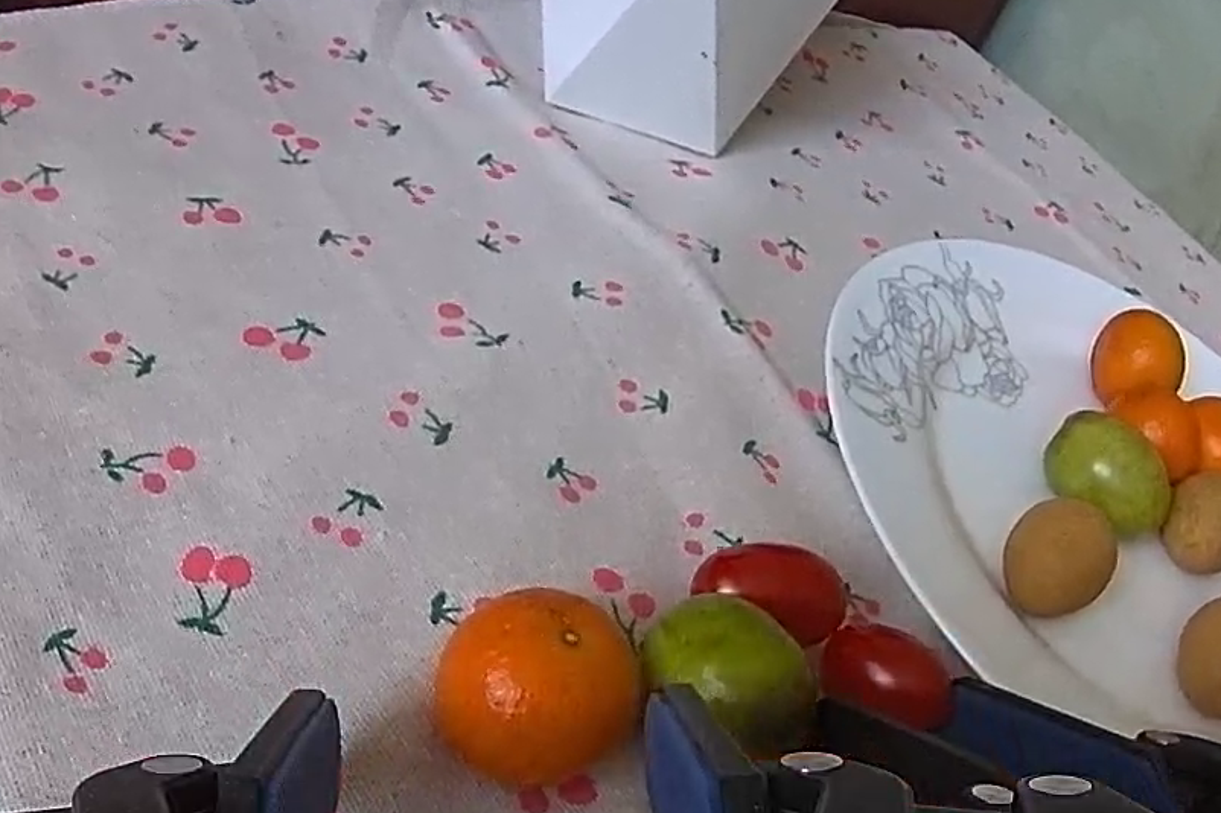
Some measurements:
the orange at 536,691 real width:
3.3cm.
the white plate depth:
29.6cm.
the white angular plant pot camera distance:
30.3cm.
